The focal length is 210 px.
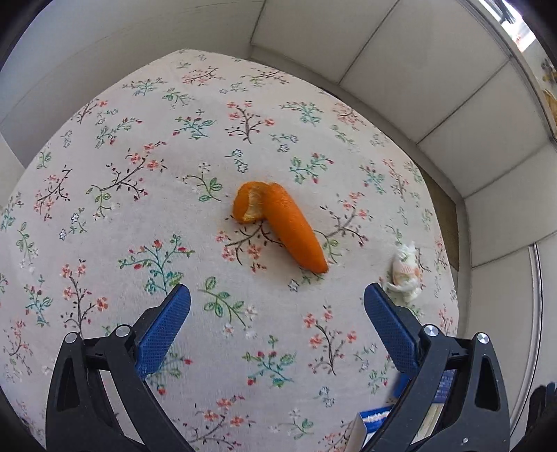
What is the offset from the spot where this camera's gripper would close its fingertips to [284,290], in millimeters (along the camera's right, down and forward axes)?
(5, 14, 29)

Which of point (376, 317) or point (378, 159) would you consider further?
point (378, 159)

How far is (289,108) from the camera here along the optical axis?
21.8 centimetres

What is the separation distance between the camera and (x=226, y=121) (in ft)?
0.61

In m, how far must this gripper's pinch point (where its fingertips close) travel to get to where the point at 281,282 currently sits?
0.03

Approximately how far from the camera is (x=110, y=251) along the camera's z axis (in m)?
0.12

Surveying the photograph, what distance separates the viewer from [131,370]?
4.3 centimetres

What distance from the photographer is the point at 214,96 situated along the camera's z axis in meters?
0.20

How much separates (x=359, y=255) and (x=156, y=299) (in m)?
0.17

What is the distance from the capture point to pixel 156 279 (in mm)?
131

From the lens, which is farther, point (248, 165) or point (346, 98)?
point (346, 98)

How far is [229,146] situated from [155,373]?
0.636 feet

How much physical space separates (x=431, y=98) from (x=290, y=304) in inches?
33.01

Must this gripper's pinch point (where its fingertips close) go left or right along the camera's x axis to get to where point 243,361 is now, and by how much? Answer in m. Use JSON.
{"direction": "left", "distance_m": 0.025}

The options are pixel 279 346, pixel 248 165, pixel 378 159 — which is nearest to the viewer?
pixel 279 346

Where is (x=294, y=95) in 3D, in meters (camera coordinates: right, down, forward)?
(0.020, -0.163, 0.230)

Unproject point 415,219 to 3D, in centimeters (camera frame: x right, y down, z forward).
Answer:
(18.3, -1.0, 24.4)

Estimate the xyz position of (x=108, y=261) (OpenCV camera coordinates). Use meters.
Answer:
(-0.126, 0.026, 0.120)

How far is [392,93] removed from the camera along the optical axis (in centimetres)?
59.3

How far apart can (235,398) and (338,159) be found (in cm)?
24.1

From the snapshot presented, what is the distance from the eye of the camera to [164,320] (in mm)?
77

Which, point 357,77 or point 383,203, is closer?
point 383,203

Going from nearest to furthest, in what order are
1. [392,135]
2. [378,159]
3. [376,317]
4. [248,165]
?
1. [376,317]
2. [248,165]
3. [378,159]
4. [392,135]

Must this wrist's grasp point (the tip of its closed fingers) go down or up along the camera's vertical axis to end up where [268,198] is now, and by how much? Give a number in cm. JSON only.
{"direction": "up", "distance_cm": 5.6}

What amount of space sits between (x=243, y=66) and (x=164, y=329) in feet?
1.02

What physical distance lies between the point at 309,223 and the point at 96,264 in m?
0.18

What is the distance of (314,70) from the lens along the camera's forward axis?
2.155 feet
